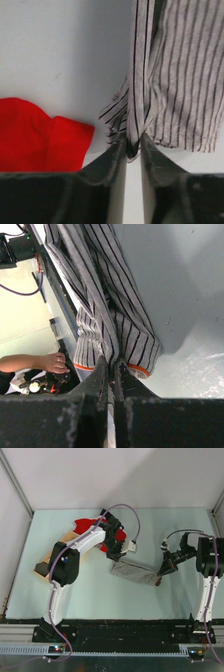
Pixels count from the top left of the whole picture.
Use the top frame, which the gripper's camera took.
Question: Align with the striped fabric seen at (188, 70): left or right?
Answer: right

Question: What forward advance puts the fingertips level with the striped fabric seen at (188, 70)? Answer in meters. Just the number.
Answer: 0.03

